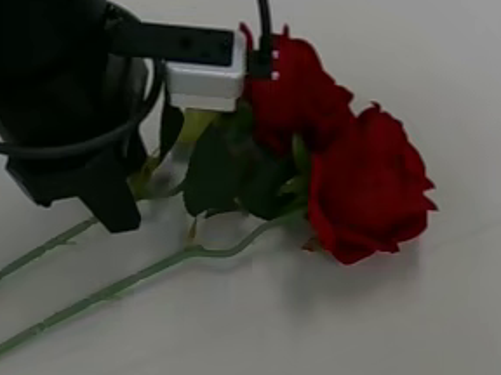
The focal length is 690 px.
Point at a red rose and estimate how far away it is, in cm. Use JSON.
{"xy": [371, 188], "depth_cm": 36.3}
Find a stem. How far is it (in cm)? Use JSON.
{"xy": [115, 289], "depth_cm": 42.9}
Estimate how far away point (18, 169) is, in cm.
35.7
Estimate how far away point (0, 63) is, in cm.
31.1
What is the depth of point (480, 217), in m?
0.41
